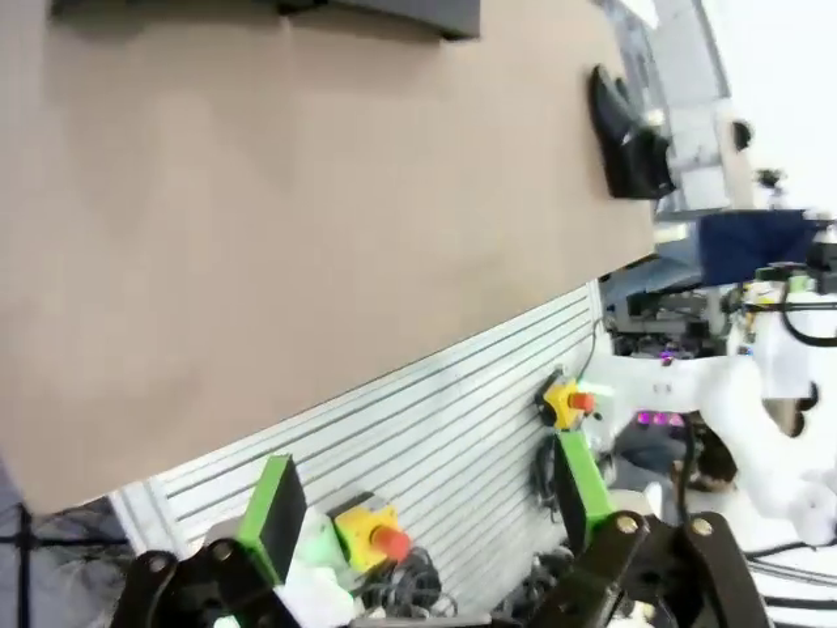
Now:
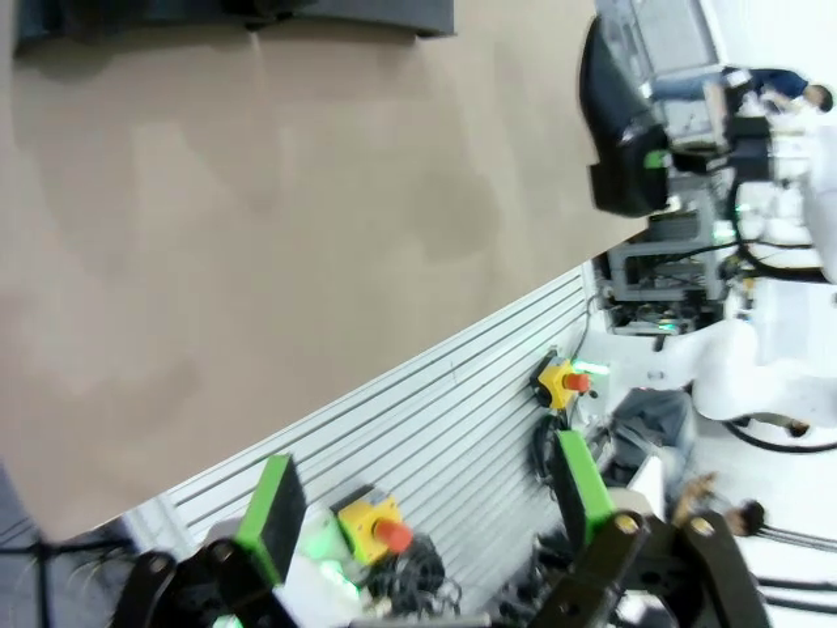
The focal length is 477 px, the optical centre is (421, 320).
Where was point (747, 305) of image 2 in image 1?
[749, 339]
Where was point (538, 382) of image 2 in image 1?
[543, 400]
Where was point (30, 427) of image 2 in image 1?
[23, 388]
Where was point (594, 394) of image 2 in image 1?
[598, 416]
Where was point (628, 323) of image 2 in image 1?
[630, 354]
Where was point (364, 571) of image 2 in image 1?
[359, 580]
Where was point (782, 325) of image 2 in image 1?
[783, 360]
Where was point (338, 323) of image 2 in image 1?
[350, 313]
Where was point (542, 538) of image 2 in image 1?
[542, 557]
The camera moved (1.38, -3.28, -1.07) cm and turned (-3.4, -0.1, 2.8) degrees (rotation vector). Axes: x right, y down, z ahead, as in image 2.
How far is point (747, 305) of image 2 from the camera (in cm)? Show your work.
Match in image 1: (749, 339)
Lens distortion: too large to triangulate
Depth by eye ≈ 257.2 cm
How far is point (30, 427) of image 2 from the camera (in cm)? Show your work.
Match in image 1: (23, 388)
Lens distortion: too large to triangulate
Depth by eye ≈ 26.1 cm
